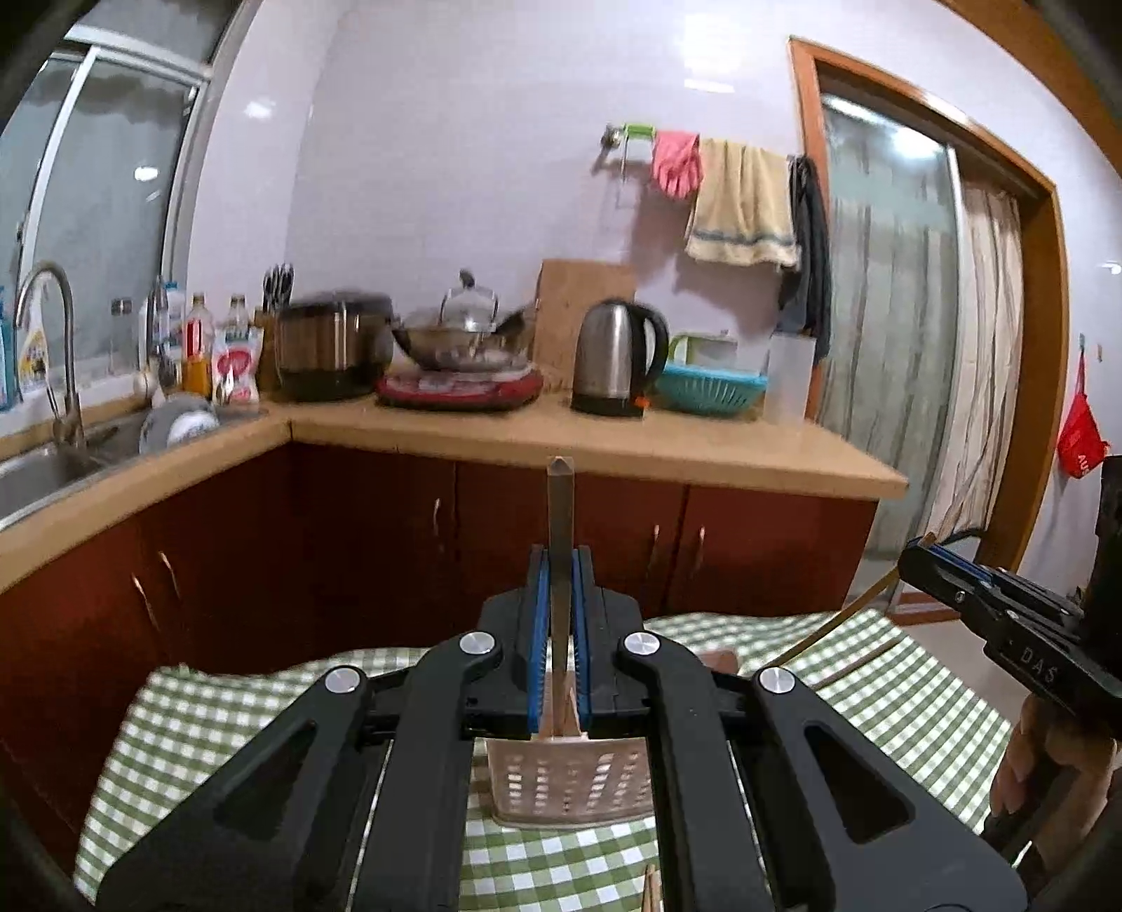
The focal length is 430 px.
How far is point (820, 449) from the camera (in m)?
0.72
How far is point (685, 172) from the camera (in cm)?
88.4
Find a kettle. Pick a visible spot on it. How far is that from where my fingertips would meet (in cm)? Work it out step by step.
Where the fingertips would meet: pixel (560, 566), depth ≈ 13.1 cm
Kettle: pixel (613, 374), depth ≈ 81.0 cm
Forward = object depth − fingertip depth = 81.0 − 13.1 = 67.9 cm
Right of the fingertips ≈ 10.0 cm
Down from the fingertips ≈ -18.4 cm
Total distance = √(forward² + right² + down²) = √(67.9² + 10.0² + (-18.4)²) = 71.1 cm
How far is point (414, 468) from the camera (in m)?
0.69
